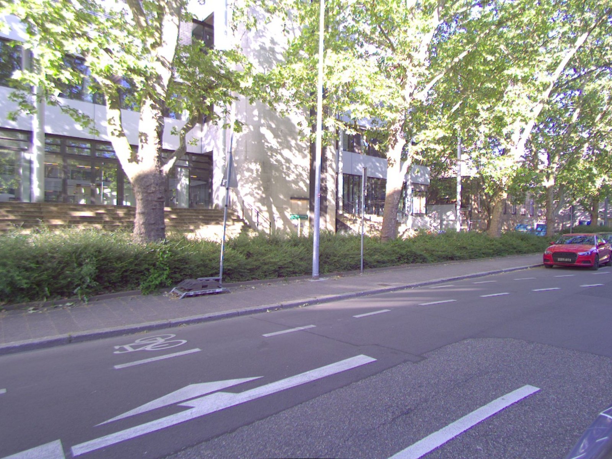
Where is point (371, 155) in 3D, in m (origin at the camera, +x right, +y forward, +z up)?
(5.46, 31.63, 5.97)

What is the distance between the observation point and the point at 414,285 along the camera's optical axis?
10.4m

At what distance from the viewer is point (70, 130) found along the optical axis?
17929 millimetres

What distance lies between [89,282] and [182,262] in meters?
1.82

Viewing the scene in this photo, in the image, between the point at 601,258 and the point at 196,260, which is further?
the point at 601,258

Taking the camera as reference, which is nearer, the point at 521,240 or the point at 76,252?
the point at 76,252

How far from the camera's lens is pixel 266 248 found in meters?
11.0

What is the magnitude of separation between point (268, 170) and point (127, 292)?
41.3 ft

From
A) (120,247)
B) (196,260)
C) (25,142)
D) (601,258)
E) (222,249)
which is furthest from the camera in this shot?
(25,142)

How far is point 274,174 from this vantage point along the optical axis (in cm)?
1959

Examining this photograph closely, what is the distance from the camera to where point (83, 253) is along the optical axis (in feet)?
23.3

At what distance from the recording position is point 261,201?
63.0 ft

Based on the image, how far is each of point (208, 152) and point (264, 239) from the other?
41.4 feet

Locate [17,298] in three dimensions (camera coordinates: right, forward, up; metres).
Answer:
(-4.93, 6.53, -1.14)

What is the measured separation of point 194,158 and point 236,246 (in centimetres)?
1567

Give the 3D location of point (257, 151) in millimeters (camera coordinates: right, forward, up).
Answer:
(-2454, 19089, 3772)

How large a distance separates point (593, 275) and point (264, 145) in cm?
1447

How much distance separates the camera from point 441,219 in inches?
1822

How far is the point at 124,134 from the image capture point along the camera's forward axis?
29.0ft

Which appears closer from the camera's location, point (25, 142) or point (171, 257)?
point (171, 257)

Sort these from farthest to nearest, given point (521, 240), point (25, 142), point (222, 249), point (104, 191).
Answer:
point (104, 191)
point (521, 240)
point (25, 142)
point (222, 249)

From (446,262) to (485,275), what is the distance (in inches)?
97.3

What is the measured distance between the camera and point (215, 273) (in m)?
8.94
